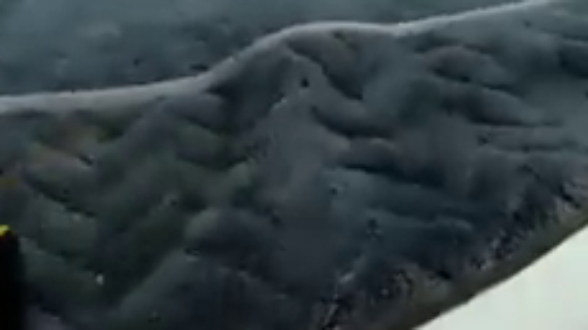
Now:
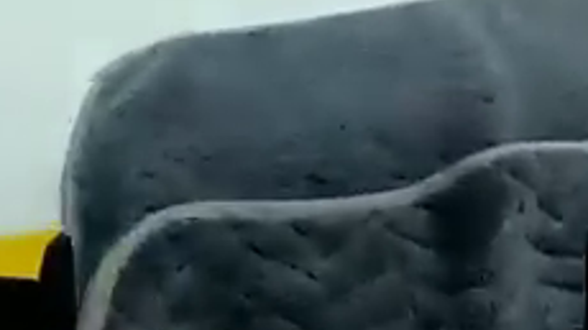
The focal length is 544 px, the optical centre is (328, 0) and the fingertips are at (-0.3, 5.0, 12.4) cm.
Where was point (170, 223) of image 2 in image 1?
out of view
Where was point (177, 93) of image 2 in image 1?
[1, 10]
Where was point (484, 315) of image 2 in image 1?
[243, 190]
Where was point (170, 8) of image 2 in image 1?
out of view
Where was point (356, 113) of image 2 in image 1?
[166, 12]
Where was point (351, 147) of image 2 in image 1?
[155, 42]
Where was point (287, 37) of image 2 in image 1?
out of view
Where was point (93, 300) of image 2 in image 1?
out of view
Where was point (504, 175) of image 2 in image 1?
[288, 51]
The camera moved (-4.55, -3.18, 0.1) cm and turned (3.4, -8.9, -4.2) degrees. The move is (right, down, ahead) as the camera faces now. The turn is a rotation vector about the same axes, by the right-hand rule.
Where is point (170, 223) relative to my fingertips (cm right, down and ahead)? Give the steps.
Same point in image 1: out of view, so can't triangulate
Depth ≈ 16.1 cm
Right of the camera ≈ -5.1 cm
Down from the camera ≈ 7.3 cm
From the fingertips = (right, down, depth) - fingertips = (-5.1, 7.3, 16.1) - (-0.3, 5.0, 12.4) = (-4.8, 2.3, 3.7) cm
Between the fingers? no
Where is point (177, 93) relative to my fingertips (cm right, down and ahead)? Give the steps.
Same point in image 1: (1, 10)
Lens distortion: too large to triangulate
Depth ≈ 22.6 cm
Right of the camera ≈ -6.5 cm
Down from the camera ≈ 4.0 cm
From the fingertips = (right, down, depth) - fingertips = (-6.5, 4.0, 22.6) - (-0.3, 5.0, 12.4) = (-6.2, -1.0, 10.2) cm
Between the fingers? no
